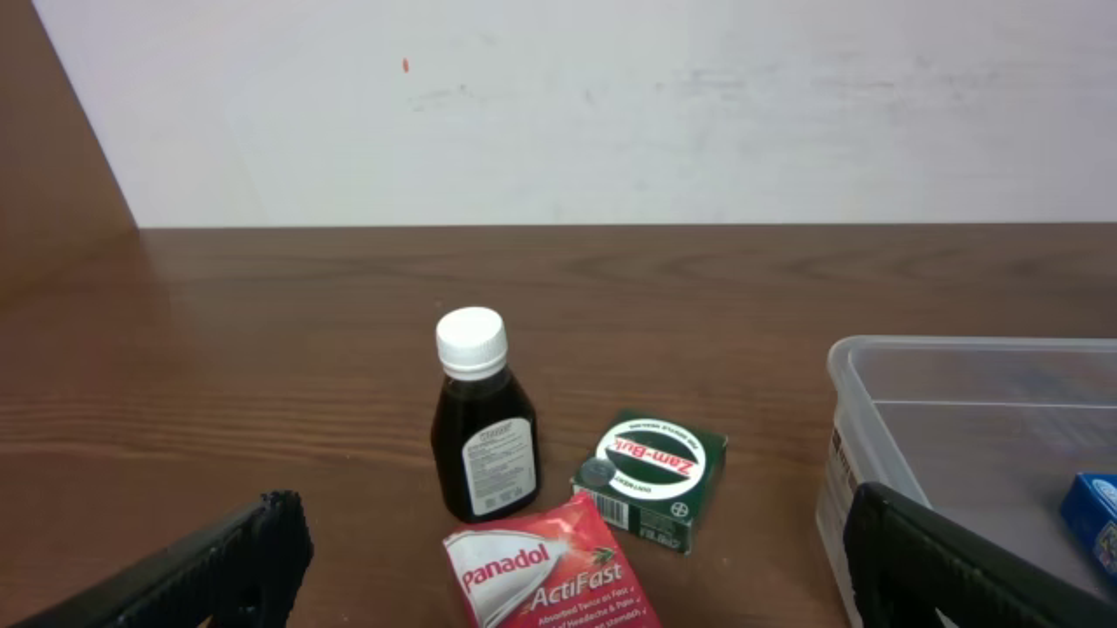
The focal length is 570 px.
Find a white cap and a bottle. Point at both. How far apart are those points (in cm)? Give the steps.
White cap: at (472, 328), depth ≈ 24.8 cm
Bottle: at (482, 430), depth ≈ 25.7 cm
Gap in the image plane ≈ 4.6 cm
Depth gap = 25.7 - 24.8 = 0.9 cm
Straight-line distance = √(gap in the image plane² + depth gap²) = √(4.6² + 0.9²) = 4.7 cm
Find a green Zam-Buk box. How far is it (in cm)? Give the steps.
Position in the image: (650, 471)
Edge pixels: (596, 452), (711, 498)
Size in the image = √((711 - 596)² + (498 - 452)²) = 124 px
Physical size ≈ 6.1 cm
Depth = focal length · physical size / size in the image = 570 · 6.1 / 124 = 28.0 cm
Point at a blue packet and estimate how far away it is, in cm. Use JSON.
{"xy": [1088, 508], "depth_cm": 25.7}
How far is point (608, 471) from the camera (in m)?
0.285
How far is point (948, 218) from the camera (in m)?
0.580
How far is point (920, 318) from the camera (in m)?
0.439
